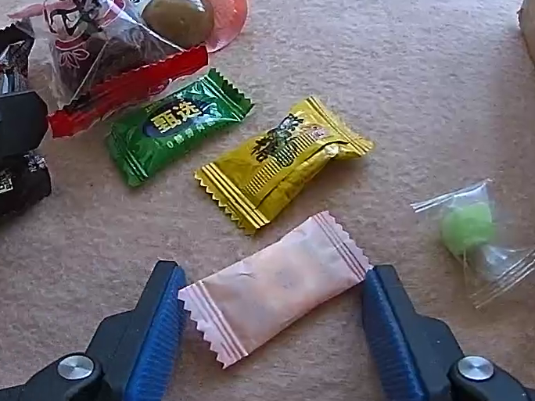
[request] With y pointing up, when moving the mouse from the pale pink candy near (274, 293) to the yellow candy near (281, 162), is the vertical offset positive or negative?
[reply] Positive.
[request] Asked which side of the green candy near (179, 127) the pale pink candy near (274, 293) is on, which answer would be the truth, left or right?
[reply] Right.
[request] If I poke the left side of the yellow candy near (281, 162), as seen in the image, does it move closer to the green candy near (179, 127)?
[reply] No.
